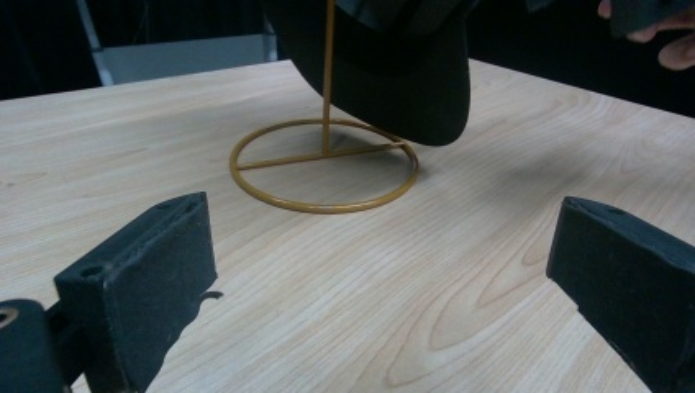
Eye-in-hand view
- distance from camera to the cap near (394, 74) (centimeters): 24.4
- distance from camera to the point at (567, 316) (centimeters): 18.3
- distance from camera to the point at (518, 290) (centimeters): 19.7
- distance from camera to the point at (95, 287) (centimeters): 5.6
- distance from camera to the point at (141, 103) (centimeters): 39.7
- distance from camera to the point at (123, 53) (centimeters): 142.8
